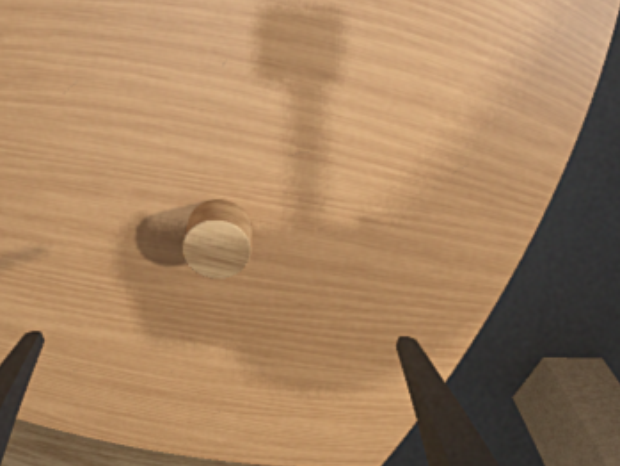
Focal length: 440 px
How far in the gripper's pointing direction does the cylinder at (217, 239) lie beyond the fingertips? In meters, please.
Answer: 0.089 meters
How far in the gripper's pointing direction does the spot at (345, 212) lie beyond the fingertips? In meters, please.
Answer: 0.111 meters
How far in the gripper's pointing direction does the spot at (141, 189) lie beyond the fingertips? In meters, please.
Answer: 0.112 meters
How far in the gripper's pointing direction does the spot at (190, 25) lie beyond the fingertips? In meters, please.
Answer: 0.114 meters
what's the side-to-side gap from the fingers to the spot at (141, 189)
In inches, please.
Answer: left by 1.7 inches
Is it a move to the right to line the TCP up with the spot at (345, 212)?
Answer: yes
